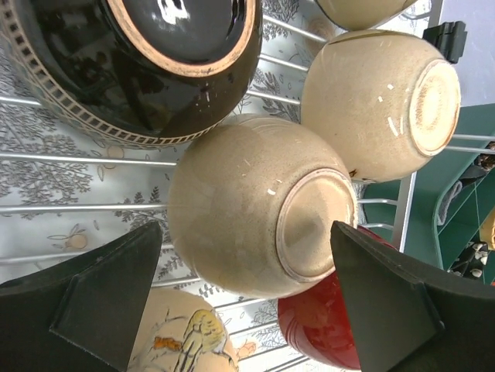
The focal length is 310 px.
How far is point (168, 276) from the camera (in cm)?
22.6
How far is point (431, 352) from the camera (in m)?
0.068
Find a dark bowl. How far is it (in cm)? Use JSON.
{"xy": [147, 62], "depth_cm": 9.7}
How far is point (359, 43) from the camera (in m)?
0.186
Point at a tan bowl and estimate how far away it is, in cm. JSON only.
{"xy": [255, 205], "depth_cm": 13.7}
